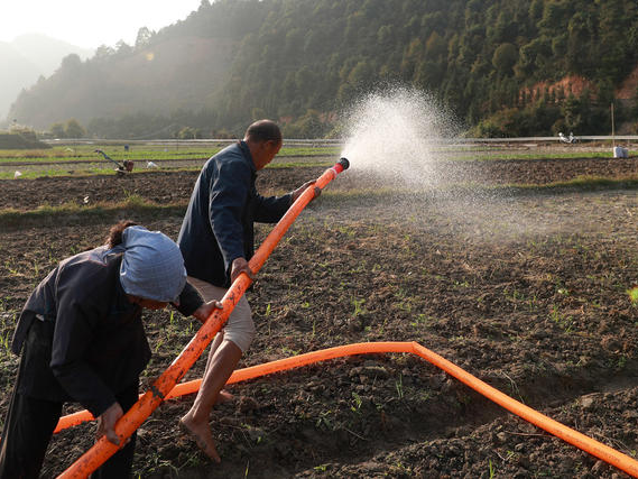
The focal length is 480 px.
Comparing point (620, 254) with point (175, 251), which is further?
point (620, 254)

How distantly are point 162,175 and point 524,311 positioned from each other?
1281 cm

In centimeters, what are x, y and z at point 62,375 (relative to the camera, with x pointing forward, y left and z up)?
(198, 107, -57)

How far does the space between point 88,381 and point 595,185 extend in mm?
13861

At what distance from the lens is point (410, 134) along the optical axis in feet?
73.8

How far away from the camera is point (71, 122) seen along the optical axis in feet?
223

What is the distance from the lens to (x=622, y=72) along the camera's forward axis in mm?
44274

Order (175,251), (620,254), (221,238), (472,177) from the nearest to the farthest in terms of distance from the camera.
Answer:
(175,251), (221,238), (620,254), (472,177)

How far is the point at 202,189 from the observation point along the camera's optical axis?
10.3 feet

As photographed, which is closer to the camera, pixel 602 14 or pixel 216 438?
pixel 216 438

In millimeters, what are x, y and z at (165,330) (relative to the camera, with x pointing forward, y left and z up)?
(4571, 1473, -871)

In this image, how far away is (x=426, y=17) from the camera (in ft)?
262

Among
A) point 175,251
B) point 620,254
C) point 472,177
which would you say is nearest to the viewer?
point 175,251

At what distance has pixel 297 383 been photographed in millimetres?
3783

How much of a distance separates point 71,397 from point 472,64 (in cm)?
6531

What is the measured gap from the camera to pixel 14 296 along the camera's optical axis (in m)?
5.30

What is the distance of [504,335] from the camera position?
453 cm

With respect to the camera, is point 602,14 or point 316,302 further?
point 602,14

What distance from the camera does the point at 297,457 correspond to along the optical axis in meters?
3.14

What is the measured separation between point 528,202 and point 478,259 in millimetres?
5368

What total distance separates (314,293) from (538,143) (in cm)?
3233

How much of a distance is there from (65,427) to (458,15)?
88.1m

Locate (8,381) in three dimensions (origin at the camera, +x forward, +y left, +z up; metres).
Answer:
(3.70, 2.42, -1.11)
